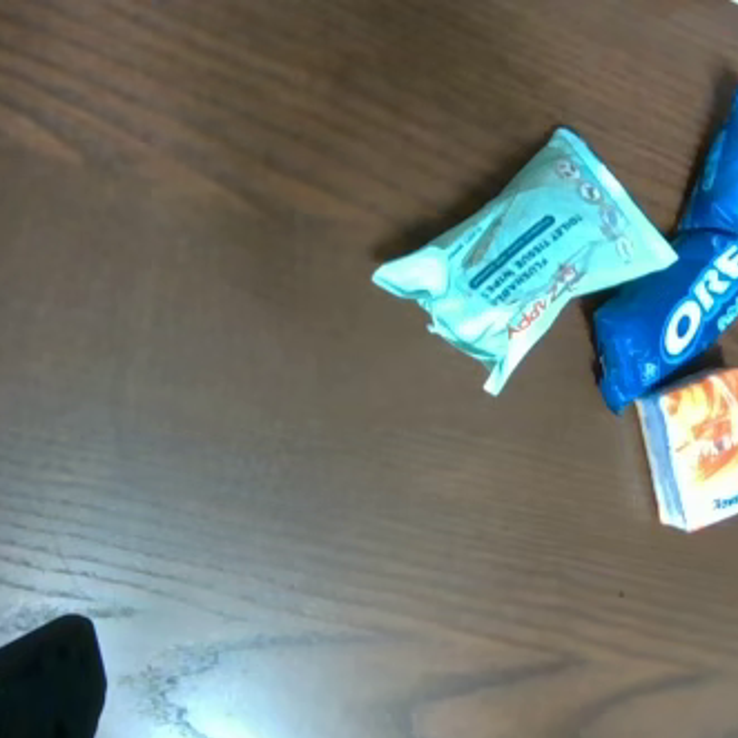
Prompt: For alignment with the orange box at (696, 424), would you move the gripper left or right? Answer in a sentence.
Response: Measured against the claw, the orange box at (696, 424) lies right.

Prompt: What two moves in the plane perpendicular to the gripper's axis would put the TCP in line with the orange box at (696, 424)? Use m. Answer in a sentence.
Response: To line the gripper up with the orange box at (696, 424) in its own frame, it should move 0.127 meters right and 0.097 meters down.

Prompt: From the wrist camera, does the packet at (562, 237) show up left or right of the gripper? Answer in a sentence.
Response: Measured against the claw, the packet at (562, 237) lies right.

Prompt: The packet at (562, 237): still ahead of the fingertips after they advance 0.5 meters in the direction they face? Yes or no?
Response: No

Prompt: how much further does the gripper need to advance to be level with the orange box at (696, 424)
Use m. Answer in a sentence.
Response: The orange box at (696, 424) lies ahead of the gripper tips, along the gripper axis, by 0.249 meters.

